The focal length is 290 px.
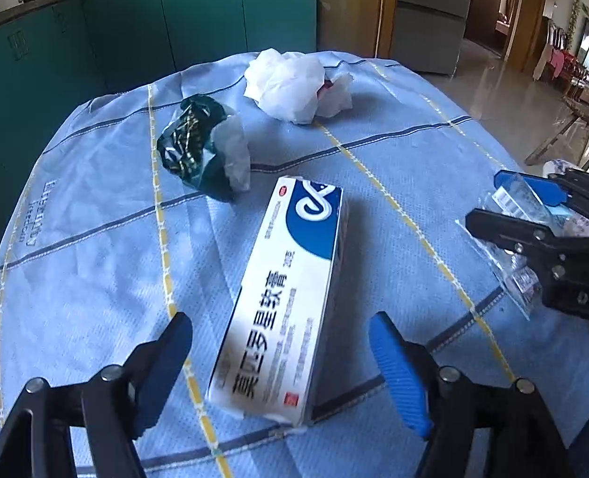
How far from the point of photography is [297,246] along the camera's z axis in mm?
144

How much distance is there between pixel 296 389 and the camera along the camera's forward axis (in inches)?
4.03

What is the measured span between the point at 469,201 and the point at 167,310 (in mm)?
229

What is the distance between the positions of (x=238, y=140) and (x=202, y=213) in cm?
5.5

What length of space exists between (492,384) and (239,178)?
199 mm

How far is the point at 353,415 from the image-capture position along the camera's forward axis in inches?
4.55

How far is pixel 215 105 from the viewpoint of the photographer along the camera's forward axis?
168 mm

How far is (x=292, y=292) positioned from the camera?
12.8 centimetres

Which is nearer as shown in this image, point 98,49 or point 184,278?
point 184,278

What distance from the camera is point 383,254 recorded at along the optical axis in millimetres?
170

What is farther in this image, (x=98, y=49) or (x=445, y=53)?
(x=445, y=53)

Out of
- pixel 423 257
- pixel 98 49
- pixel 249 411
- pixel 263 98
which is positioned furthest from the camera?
pixel 98 49

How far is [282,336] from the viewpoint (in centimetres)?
11.5

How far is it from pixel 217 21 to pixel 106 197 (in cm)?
153.2

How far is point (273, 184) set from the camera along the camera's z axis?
8.05 inches

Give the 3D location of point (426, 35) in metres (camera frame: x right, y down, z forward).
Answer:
(0.874, -1.307, 1.374)

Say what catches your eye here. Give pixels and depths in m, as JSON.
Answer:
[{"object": "white carton", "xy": [286, 302], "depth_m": 0.125}]

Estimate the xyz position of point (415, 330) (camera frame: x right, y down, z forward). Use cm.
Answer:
(6.6, 4.9, 14.1)
